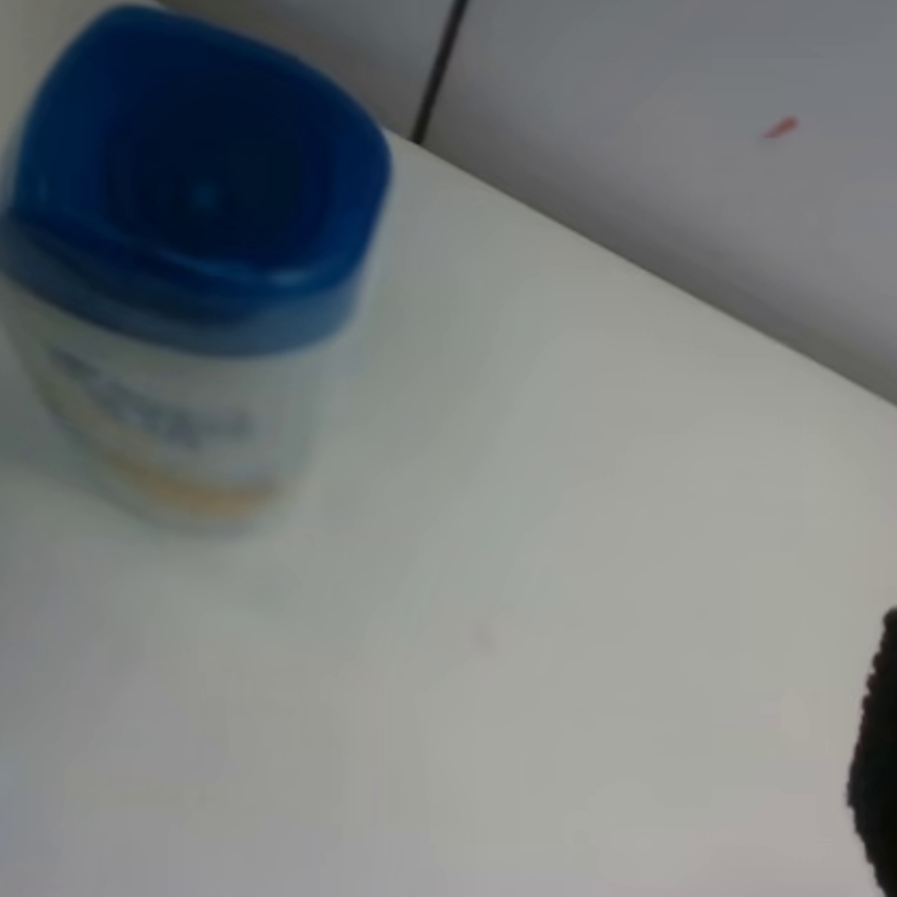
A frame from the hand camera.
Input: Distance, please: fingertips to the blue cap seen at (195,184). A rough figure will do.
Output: 0.06 m
